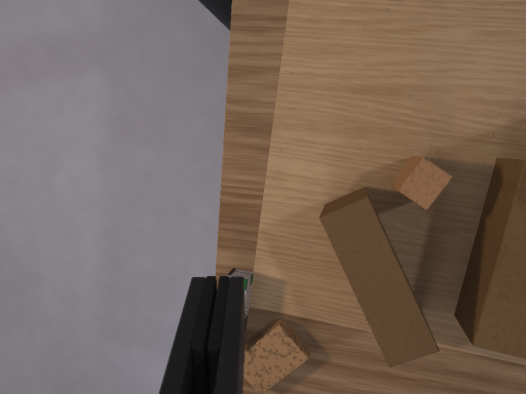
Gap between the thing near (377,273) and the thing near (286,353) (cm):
6.7
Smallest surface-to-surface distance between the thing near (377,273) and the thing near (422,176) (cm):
2.0
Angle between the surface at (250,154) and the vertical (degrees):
90
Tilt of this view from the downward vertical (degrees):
14
